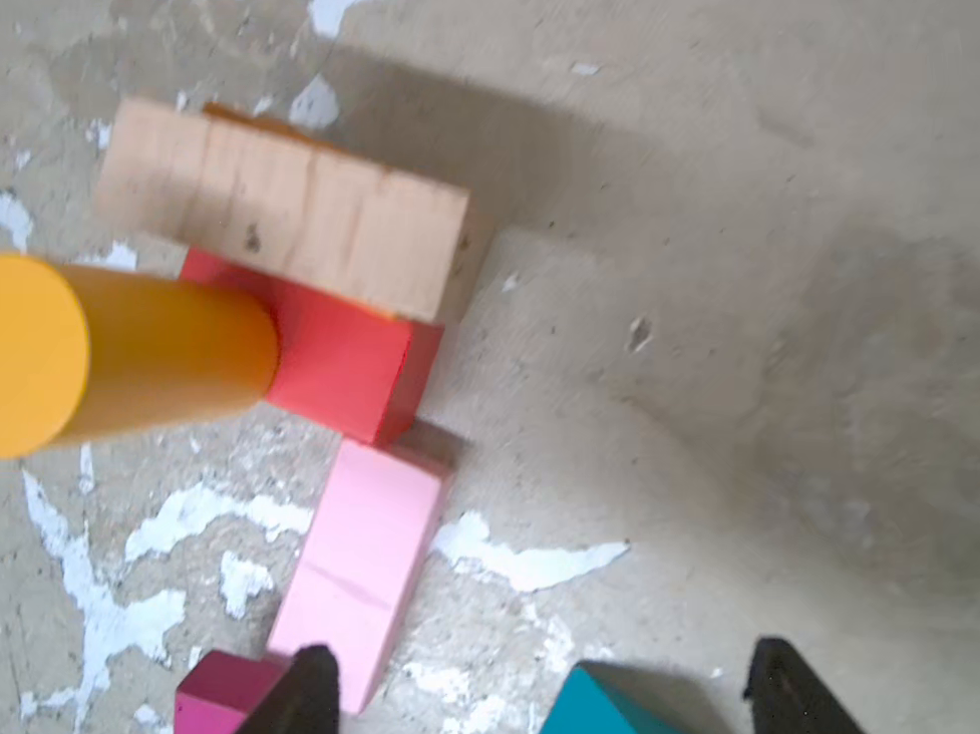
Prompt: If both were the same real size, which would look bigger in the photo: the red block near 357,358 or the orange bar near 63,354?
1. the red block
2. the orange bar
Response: 2

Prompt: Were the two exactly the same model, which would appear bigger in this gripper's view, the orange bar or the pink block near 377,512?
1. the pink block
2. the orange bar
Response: 2

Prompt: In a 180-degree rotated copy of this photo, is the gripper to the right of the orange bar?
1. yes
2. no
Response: 2

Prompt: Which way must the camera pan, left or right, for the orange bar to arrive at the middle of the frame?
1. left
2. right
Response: 1

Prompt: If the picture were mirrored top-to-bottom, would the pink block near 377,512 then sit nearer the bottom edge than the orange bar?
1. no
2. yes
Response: 1

